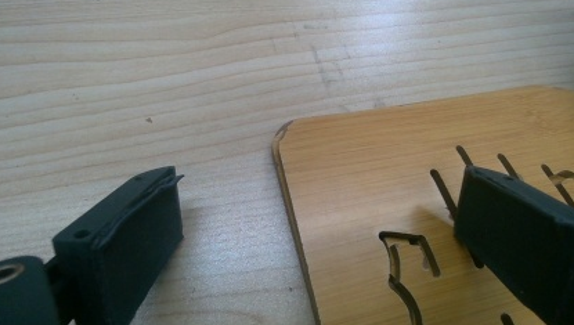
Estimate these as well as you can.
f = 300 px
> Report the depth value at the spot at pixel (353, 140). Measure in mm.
112 millimetres.
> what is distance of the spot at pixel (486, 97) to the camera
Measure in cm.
13.0 centimetres.
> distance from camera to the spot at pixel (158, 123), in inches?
4.6 inches.
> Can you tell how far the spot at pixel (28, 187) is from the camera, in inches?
3.9 inches.
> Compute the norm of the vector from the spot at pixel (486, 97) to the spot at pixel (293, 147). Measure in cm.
9.0 centimetres.
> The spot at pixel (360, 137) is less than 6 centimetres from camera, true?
No.
